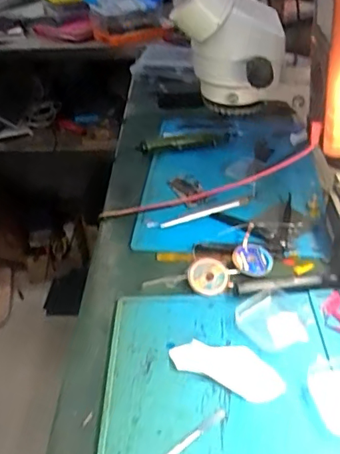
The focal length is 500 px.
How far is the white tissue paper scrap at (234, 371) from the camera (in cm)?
47.4
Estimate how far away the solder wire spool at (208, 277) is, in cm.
56.5
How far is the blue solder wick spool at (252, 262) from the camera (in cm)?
58.5
